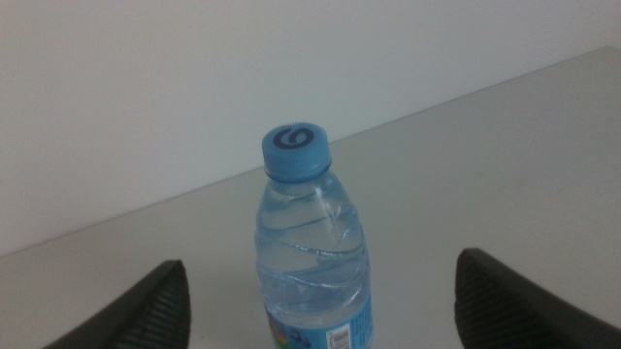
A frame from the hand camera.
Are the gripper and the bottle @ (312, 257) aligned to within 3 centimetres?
No.
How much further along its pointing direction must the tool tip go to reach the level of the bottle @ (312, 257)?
That'd be 93 millimetres.
